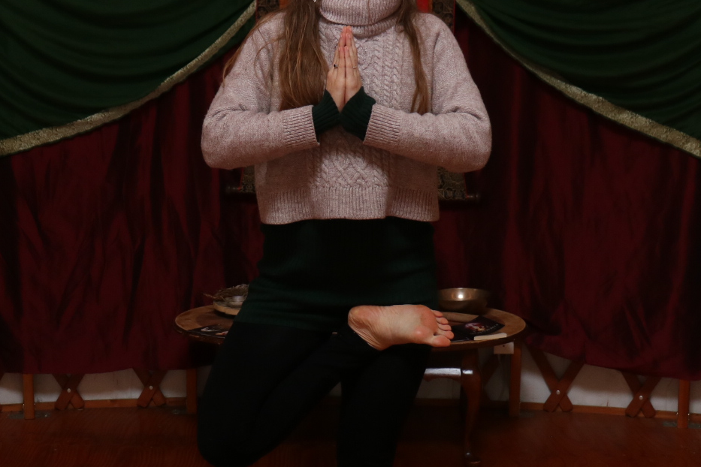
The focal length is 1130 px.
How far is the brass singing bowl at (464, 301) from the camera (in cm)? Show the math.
Endpoints: (438, 297), (488, 302)
Actual size ≈ 14.5 cm
Apparent size = √((488 − 438)² + (302 − 297)²) = 50 px
Distance = focal length × actual size / apparent size = 1130 × 14.5 / 50 = 327.7 cm
